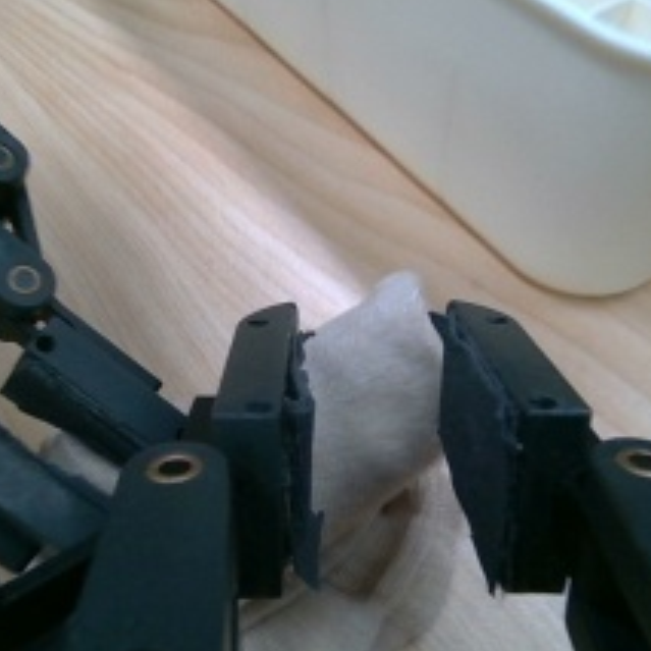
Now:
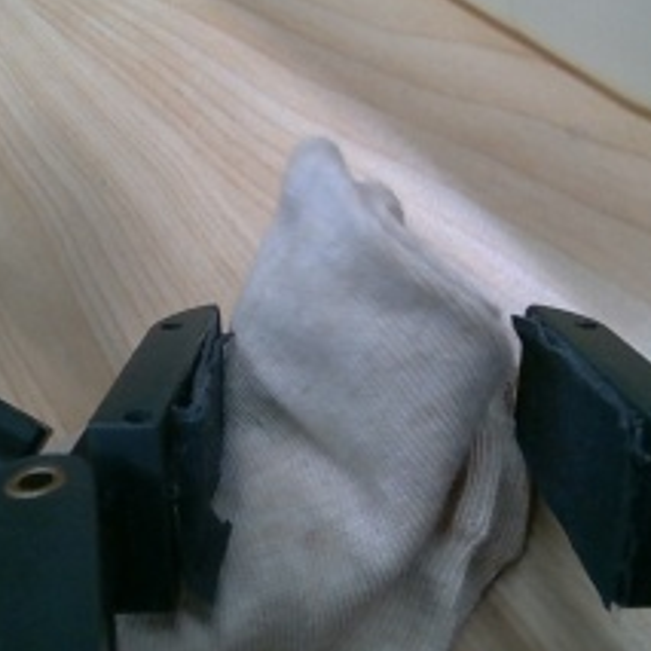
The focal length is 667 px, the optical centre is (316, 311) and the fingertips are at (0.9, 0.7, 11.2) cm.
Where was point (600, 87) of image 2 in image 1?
[496, 253]
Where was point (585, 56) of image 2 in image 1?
[488, 230]
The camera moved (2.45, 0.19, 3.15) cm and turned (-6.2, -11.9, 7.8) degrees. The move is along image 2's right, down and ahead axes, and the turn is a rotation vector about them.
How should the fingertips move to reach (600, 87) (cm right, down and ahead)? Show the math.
Same point in image 1: (496, 253)
Lens distortion: small
Without the rotation = (496, 253) rotated by (6.2, 11.9, -7.8) degrees = (644, 135)
Disparity in y = 135 - 87 = 48 px
Pixels from centre = 135 - 311 = -176 px
Depth = (focal length × move down - pixels from centre × move ahead) / disparity = (667 × 0.19 - (-176) × 3.15) / 48 = (126.73 - (-554.4)) / 48 = 681.13 / 48 = 14.2 cm
Right of the camera = (x - centre x) × depth / focal length = (600 - 316) × 14.2 / 667 = 6.0 cm
Down from the camera = (y - centre y) × depth / focal length = (87 - 311) × 14.2 / 667 = -4.8 cm
From the fingertips = (right, down, depth) - fingertips = (6.0, -4.8, 14.2) - (0.9, 0.7, 11.2) = (5.1, -5.5, 3.0) cm
Would closing now pinch that exact spot? no
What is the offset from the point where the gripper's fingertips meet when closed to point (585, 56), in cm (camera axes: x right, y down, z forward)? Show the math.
Same point in image 1: (488, 230)
Lens distortion: small
Without the rotation = (488, 230) rotated by (6.2, 11.9, -7.8) degrees = (632, 111)
Disparity in y = 111 - 56 = 55 px
Pixels from centre = 111 - 311 = -200 px
Depth = (focal length × move down - pixels from centre × move ahead) / disparity = (667 × 0.19 - (-200) × 3.15) / 55 = (126.73 - (-630)) / 55 = 756.73 / 55 = 13.8 cm
Right of the camera = (x - centre x) × depth / focal length = (585 - 316) × 13.8 / 667 = 5.6 cm
Down from the camera = (y - centre y) × depth / focal length = (56 - 311) × 13.8 / 667 = -5.3 cm
From the fingertips = (right, down, depth) - fingertips = (5.6, -5.3, 13.8) - (0.9, 0.7, 11.2) = (4.7, -6.0, 2.6) cm
Would closing now pinch that exact spot? no
